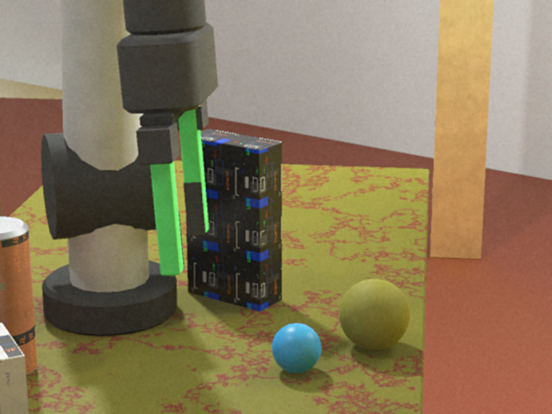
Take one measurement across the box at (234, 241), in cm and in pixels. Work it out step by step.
Physical size ≈ 16.8 cm
Endpoints: (234, 134), (234, 304)
Size in pixels = 304 − 134 = 170 px
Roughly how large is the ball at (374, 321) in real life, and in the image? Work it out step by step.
Physical size ≈ 6.3 cm
Endpoints: (374, 279), (374, 349)
Size in pixels = 349 − 279 = 70 px
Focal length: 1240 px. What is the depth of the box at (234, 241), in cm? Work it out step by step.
Depth = focal length × physical size ÷ size in pixels = 1240 × 16.8 ÷ 170 = 122.5 cm
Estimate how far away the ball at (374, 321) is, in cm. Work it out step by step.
Depth = focal length × physical size ÷ size in pixels = 1240 × 6.3 ÷ 70 = 111.6 cm
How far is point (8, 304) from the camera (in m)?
1.03
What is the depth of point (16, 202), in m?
4.08
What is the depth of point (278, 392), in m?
1.04
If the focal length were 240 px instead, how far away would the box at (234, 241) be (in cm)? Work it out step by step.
Depth = focal length × physical size ÷ size in pixels = 240 × 16.8 ÷ 170 = 23.7 cm
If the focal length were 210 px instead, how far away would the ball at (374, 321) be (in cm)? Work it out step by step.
Depth = focal length × physical size ÷ size in pixels = 210 × 6.3 ÷ 70 = 18.9 cm
